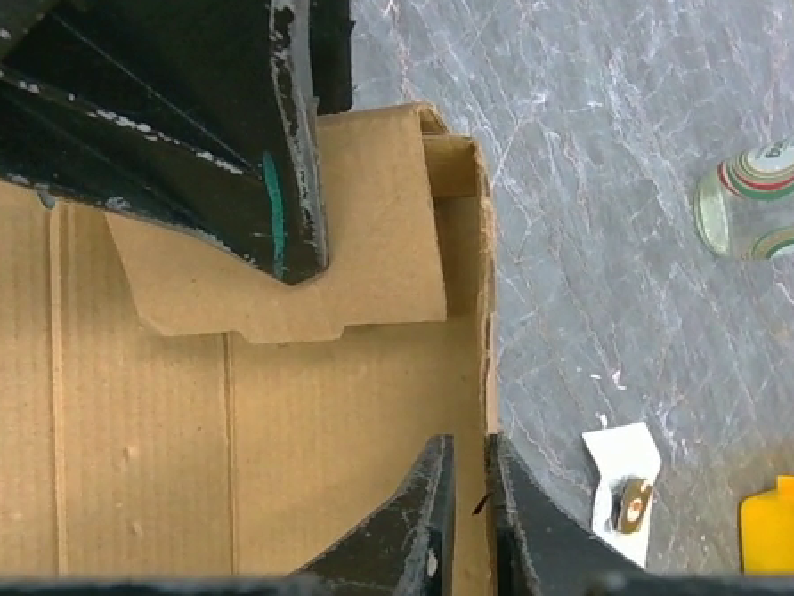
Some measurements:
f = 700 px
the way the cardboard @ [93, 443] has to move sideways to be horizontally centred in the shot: right.
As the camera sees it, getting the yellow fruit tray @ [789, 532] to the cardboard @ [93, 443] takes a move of 11.5 inches left, 3.0 inches up and 8.6 inches back.
